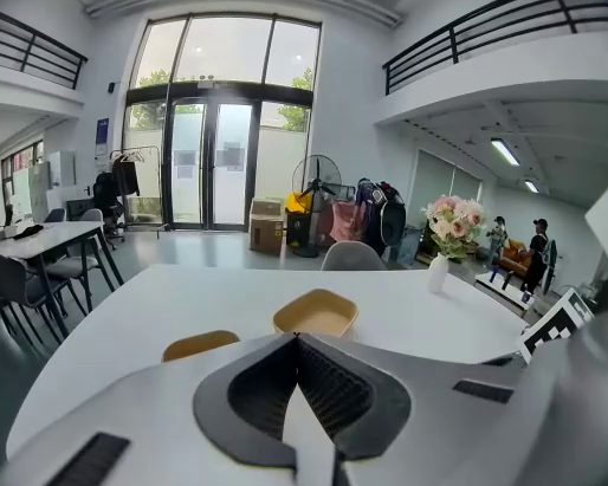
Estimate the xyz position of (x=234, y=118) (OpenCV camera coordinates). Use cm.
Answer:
(-121.0, -220.7, 266.1)

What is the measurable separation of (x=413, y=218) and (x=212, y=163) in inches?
173.91

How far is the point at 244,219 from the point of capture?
3306 mm

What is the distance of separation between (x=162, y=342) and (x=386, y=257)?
10.892 ft

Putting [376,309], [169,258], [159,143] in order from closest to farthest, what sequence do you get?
[376,309]
[169,258]
[159,143]

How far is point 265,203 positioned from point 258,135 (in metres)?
1.288

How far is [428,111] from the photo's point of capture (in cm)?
196.8

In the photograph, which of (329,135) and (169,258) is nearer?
(169,258)

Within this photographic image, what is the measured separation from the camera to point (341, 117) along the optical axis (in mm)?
2787

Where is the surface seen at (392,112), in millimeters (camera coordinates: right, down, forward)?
(1491, -2192, 2450)

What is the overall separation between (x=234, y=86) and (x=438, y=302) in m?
3.846

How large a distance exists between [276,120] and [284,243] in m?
2.262

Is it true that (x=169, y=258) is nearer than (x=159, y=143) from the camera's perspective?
Yes

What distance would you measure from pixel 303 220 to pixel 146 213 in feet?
10.130

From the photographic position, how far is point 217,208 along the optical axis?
312.4cm

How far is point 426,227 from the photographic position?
3.961 meters

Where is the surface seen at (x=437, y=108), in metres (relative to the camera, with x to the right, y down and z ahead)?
(1.835, -1.853, 1.777)

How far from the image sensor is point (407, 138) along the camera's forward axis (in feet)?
10.360

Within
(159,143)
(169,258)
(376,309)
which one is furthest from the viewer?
(159,143)

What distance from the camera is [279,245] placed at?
271.6cm

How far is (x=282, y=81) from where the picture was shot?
101.67 inches

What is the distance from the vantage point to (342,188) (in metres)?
3.073

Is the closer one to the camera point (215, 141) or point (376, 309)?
point (376, 309)
